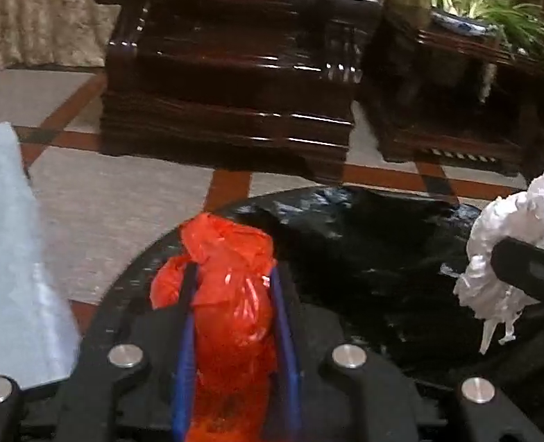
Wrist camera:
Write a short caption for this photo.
Gripper holding a crumpled red bag
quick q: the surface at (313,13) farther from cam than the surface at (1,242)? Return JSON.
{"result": true}
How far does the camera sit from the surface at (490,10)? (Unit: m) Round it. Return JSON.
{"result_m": 1.3}
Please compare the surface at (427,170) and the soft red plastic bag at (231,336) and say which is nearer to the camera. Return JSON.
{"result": "soft red plastic bag at (231,336)"}
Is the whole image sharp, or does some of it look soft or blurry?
Some of it looks blurry
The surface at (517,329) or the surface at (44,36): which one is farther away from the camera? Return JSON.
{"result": "surface at (44,36)"}
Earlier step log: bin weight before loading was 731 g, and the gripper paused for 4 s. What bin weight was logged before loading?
731 g
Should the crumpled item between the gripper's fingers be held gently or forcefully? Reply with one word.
Gently
